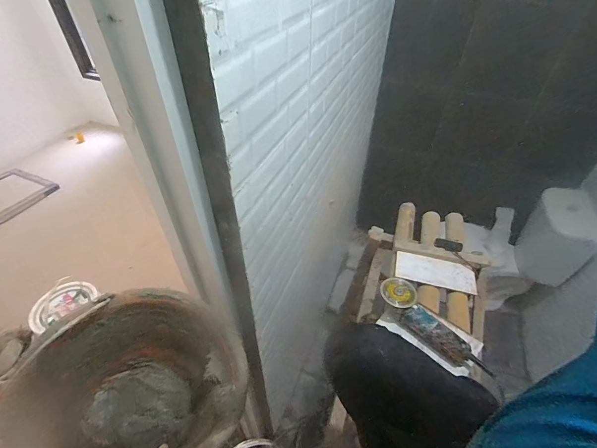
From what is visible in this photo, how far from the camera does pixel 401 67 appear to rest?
1.764 metres

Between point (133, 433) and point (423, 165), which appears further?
point (423, 165)

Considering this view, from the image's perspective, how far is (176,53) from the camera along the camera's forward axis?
35.9cm

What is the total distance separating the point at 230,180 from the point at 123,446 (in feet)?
1.395

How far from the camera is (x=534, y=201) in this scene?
1556 mm

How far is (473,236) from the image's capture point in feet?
6.259

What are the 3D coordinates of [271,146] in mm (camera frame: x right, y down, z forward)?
(-49, -142, 573)

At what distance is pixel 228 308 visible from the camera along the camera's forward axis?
27.73 inches

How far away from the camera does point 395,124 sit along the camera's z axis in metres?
1.945

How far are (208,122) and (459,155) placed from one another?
5.540 ft

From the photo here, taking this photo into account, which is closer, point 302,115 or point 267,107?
point 267,107

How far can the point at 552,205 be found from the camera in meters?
1.490

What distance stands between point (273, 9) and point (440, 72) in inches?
57.78

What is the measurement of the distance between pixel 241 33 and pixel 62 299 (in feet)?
5.739

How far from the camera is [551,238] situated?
157.9 cm

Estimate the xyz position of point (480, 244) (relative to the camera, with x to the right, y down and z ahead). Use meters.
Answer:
(1.097, 0.121, 1.887)

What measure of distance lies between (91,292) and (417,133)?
2022mm

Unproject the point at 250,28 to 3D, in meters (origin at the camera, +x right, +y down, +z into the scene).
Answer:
(-0.063, -0.260, 0.415)

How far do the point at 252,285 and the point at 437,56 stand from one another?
1.563m

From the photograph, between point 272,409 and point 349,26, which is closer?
point 349,26

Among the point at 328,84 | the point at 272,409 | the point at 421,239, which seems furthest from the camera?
the point at 421,239

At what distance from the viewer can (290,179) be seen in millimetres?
735

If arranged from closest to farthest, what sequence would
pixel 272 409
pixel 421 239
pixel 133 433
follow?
pixel 133 433 → pixel 272 409 → pixel 421 239
